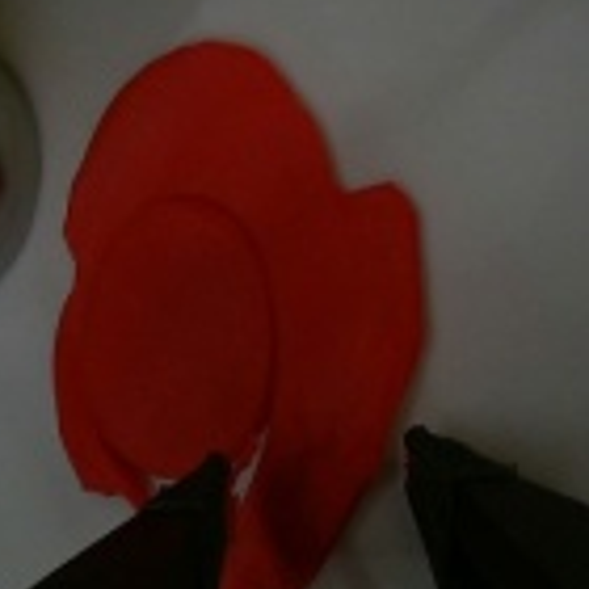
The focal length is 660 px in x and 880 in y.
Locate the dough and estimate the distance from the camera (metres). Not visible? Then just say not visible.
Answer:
220,321, 0.164 m
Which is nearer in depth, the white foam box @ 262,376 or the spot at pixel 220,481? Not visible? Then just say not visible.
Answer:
not visible
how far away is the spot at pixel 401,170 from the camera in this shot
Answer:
0.158 m
